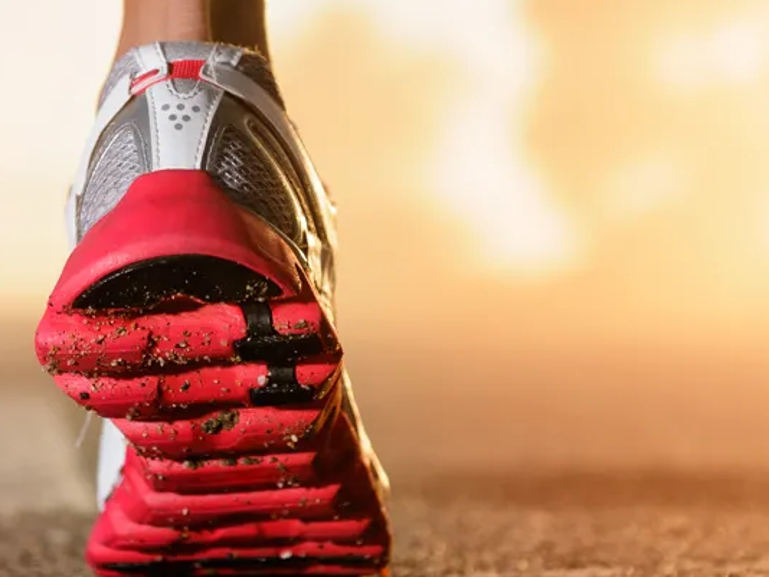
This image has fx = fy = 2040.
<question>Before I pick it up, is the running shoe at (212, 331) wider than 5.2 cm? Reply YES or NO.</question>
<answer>YES</answer>
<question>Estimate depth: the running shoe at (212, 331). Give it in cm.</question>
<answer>Estimated at 63.7 cm.</answer>
